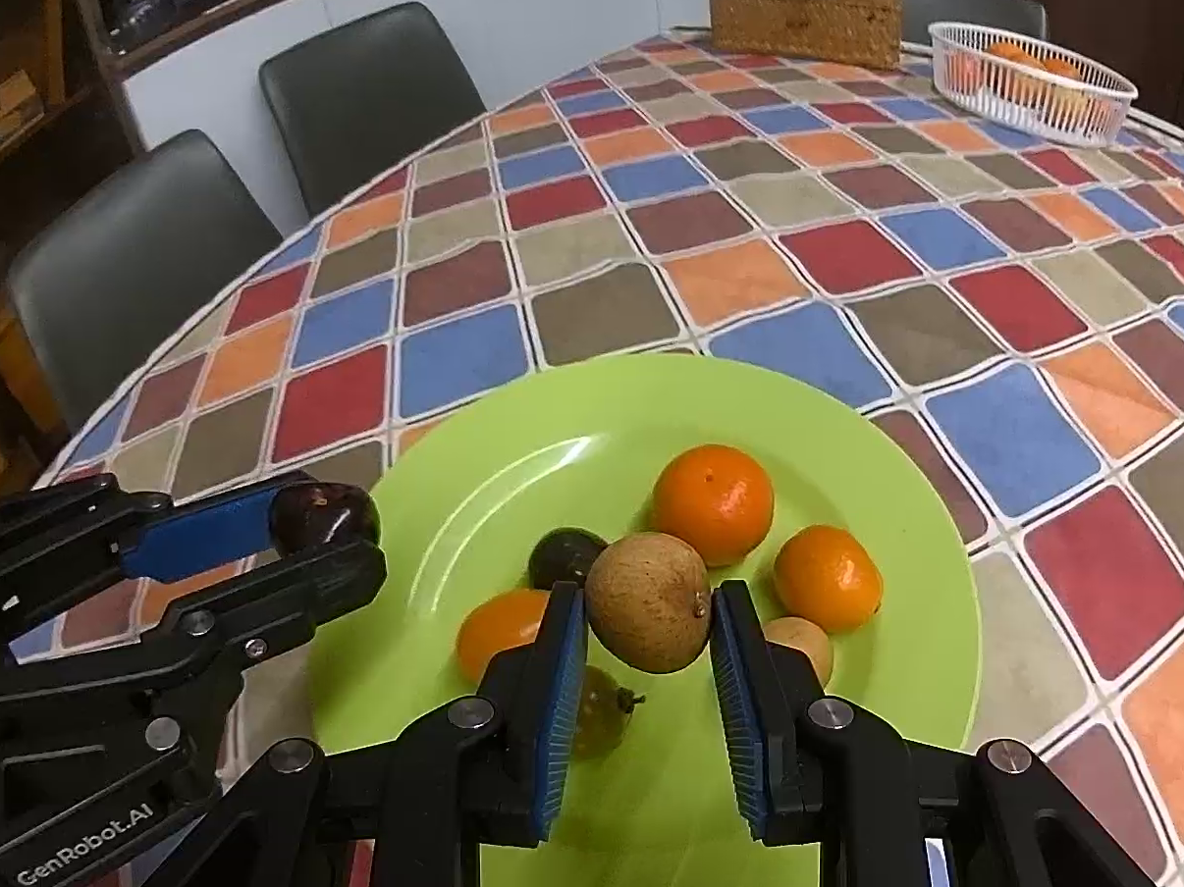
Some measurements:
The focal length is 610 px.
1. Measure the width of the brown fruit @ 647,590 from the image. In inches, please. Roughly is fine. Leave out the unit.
1
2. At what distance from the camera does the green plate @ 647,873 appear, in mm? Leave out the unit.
131
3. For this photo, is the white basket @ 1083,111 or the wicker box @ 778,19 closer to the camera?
white basket
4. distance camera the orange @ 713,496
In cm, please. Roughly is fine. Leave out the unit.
18
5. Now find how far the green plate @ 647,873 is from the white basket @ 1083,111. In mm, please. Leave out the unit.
731
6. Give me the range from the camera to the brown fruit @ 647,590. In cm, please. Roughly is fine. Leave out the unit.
11
